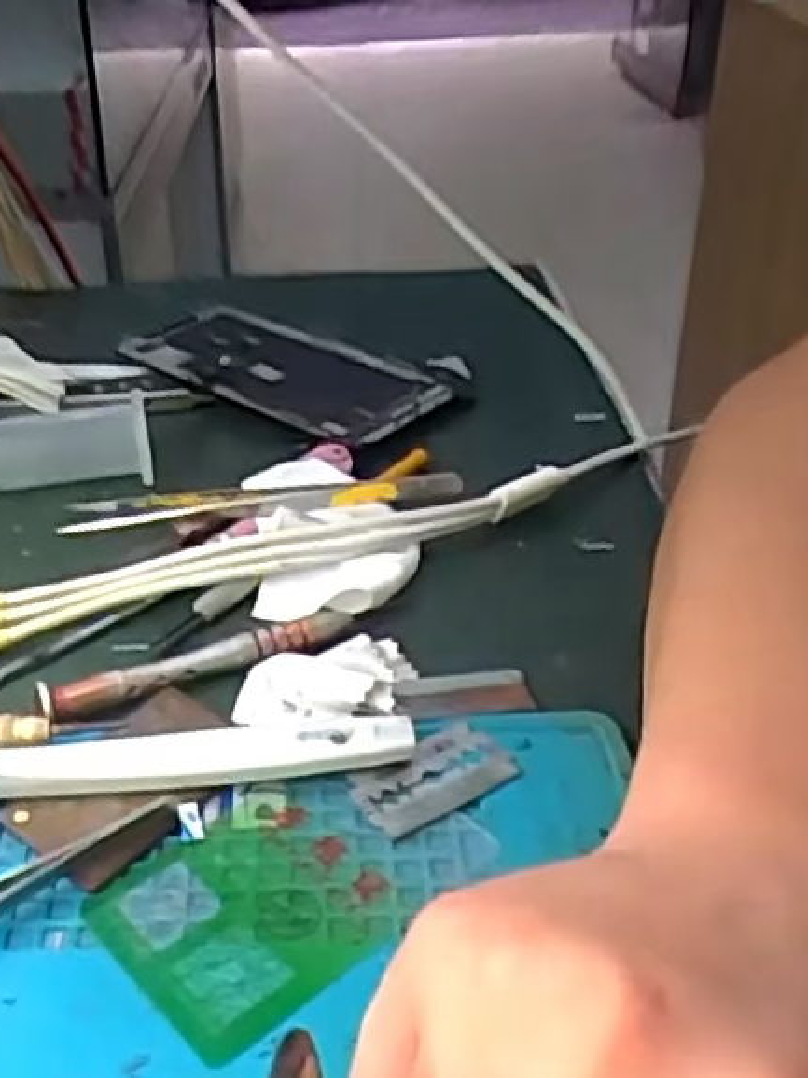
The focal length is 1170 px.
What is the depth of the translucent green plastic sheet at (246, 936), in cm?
26.3
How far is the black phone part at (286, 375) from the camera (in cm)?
48.9
